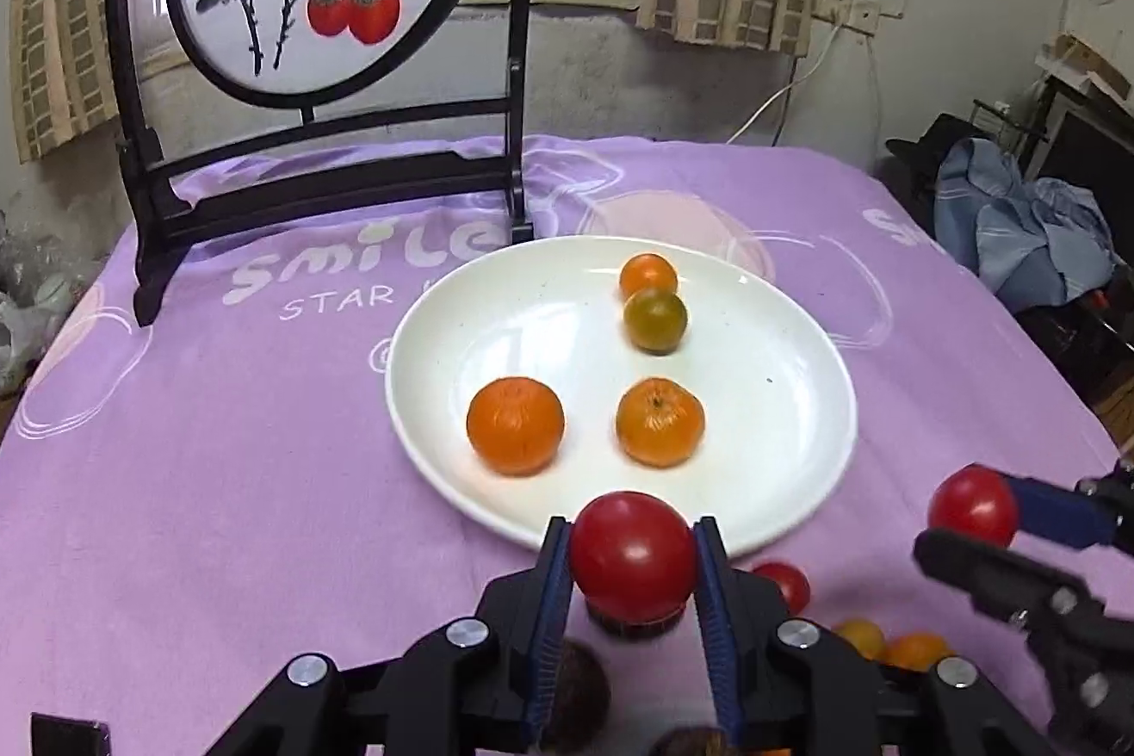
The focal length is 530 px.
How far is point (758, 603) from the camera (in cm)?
8.9
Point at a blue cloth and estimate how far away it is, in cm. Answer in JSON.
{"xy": [1026, 217], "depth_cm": 84.4}
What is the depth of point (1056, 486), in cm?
12.7
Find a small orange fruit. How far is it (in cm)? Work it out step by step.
Pixel: (649, 275)
Edges: (618, 281), (674, 269)
Size in pixels = sqrt((674 - 618)**2 + (281 - 269)**2) = 57 px
Actual size ~ 3.8 cm
Distance = focal length * actual size / size in pixels = 530 * 3.8 / 57 = 35.3 cm
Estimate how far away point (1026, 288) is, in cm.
79.4
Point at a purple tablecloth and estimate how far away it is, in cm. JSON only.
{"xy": [208, 441], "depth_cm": 24.1}
